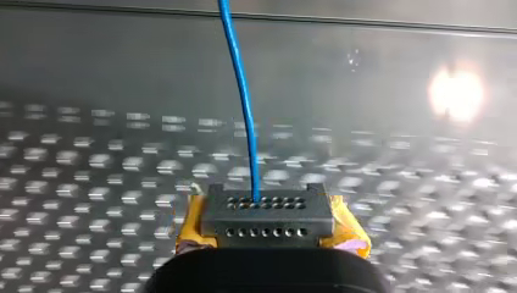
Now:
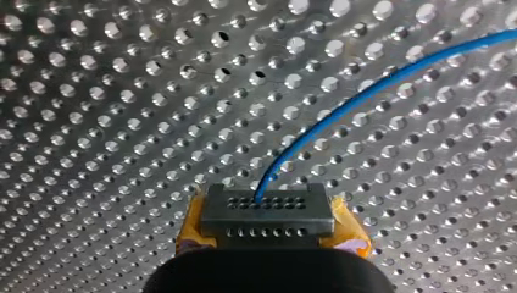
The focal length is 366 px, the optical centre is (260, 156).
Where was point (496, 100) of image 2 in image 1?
out of view
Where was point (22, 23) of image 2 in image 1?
out of view
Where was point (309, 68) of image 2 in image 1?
out of view
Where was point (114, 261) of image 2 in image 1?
out of view
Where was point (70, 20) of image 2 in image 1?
out of view
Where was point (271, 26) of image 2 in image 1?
out of view
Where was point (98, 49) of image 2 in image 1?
out of view
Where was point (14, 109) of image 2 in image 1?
out of view
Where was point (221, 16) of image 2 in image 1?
out of view
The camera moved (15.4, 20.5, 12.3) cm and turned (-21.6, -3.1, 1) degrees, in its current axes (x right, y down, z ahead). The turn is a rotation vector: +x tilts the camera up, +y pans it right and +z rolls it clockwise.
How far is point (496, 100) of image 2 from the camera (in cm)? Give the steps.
Match in image 1: out of view, so can't triangulate
Depth ≈ 19.3 cm
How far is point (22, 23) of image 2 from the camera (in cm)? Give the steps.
Match in image 1: out of view, so can't triangulate
Depth ≈ 20.9 cm
